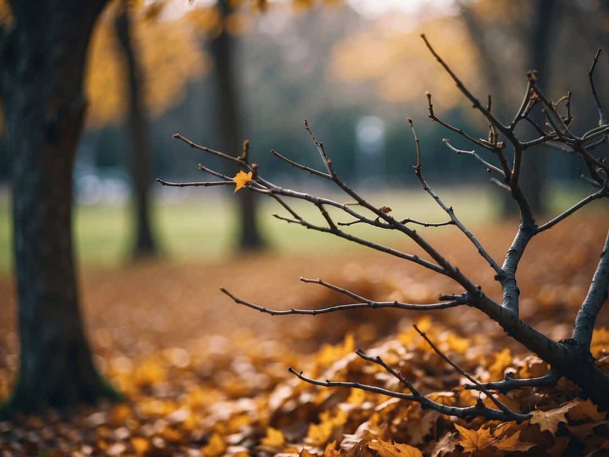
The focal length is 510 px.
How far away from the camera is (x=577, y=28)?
1197 cm

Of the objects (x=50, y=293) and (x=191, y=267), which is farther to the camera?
(x=191, y=267)

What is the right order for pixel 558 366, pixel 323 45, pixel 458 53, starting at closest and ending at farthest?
1. pixel 558 366
2. pixel 458 53
3. pixel 323 45

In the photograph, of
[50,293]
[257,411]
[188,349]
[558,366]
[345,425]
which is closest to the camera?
[558,366]

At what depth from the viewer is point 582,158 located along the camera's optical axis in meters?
1.86

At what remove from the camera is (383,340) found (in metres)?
3.88

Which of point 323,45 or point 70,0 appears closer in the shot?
point 70,0

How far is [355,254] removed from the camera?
10848 mm

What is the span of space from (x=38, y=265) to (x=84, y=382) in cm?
88

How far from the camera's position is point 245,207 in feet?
39.4

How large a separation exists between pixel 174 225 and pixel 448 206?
68.5 ft

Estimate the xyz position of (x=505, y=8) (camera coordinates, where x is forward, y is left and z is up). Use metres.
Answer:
(14.38, -5.60, 6.12)

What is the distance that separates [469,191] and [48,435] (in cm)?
3728

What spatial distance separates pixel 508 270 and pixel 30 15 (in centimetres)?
325

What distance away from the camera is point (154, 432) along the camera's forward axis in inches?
114

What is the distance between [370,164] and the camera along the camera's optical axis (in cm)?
4453

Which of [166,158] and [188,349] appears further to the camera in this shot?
[166,158]

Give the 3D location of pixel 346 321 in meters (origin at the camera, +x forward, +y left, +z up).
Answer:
(4.81, -0.39, -0.87)

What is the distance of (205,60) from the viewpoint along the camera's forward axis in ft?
59.2

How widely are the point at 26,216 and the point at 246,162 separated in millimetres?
2391

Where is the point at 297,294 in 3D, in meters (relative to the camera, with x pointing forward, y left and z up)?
(6.98, 0.10, -0.89)

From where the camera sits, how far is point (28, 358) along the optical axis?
3458mm

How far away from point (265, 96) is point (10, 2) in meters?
41.0
